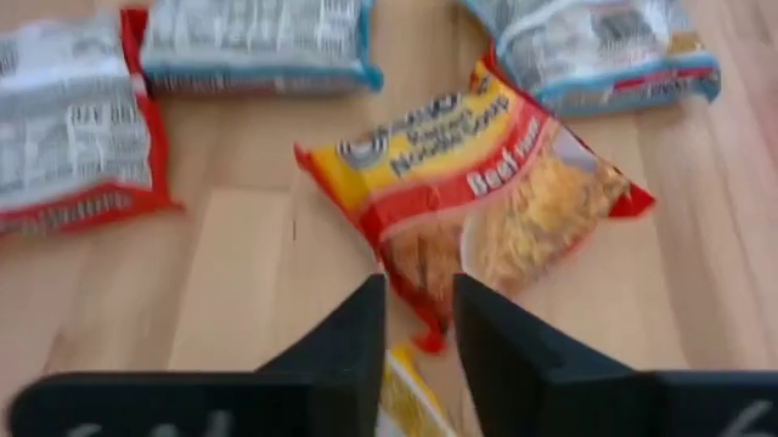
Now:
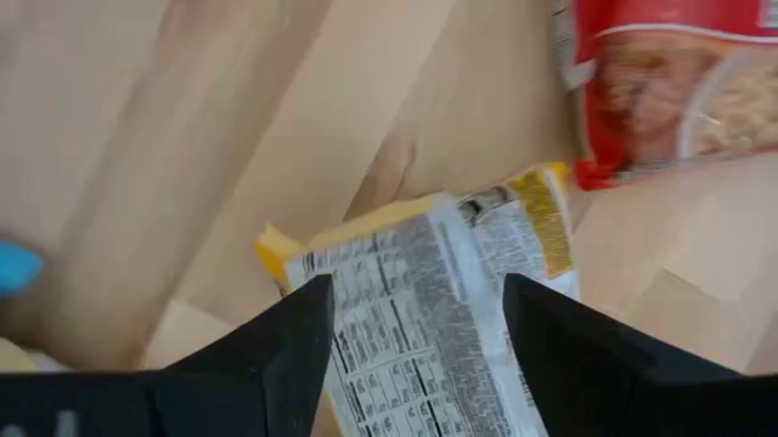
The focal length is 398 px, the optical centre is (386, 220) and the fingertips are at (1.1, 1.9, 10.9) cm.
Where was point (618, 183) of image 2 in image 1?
[453, 340]
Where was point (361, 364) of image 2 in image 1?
out of view
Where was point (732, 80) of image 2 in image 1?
[484, 230]
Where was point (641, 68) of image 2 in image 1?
[416, 251]
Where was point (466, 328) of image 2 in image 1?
out of view
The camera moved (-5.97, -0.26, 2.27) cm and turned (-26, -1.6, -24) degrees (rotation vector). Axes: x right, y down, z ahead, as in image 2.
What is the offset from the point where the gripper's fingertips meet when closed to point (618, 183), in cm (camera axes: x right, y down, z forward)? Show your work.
Match in image 1: (453, 340)
Lens distortion: small
With the camera's turn undone = (453, 340) rotated by (26, 1.6, 24) degrees = (446, 179)
Disparity in x = 446 − 618 = -172 px
Pixels from centre = 446 − 386 = 60 px
Depth = (focal length × move right − pixels from centre × move ahead) / disparity = (398 × (-5.97) − 60 × 2.27) / (-172) = (-2376.06 − 136.2) / (-172) = -2512.26 / (-172) = 14.6 cm
Right of the camera = (x − centre x) × depth / focal length = (618 − 386) × 14.6 / 398 = 8.5 cm
Down from the camera = (y − centre y) × depth / focal length = (183 − 220) × 14.6 / 398 = -1.4 cm
From the fingertips = (right, down, depth) − fingertips = (8.5, -1.4, 14.6) − (1.1, 1.9, 10.9) = (7.4, -3.3, 3.7) cm
Would the fingertips close on that exact spot? no
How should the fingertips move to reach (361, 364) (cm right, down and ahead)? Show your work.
Match in image 1: out of view, so can't triangulate
Depth ≈ 12.1 cm
Right of the camera = (x − centre x) × depth / focal length = (361 − 386) × 12.1 / 398 = -0.8 cm
Down from the camera = (y − centre y) × depth / focal length = (364 − 220) × 12.1 / 398 = 4.4 cm
From the fingertips = (right, down, depth) − fingertips = (-0.8, 4.4, 12.1) − (1.1, 1.9, 10.9) = (-1.9, 2.5, 1.2) cm
Would the fingertips close on that exact spot? no
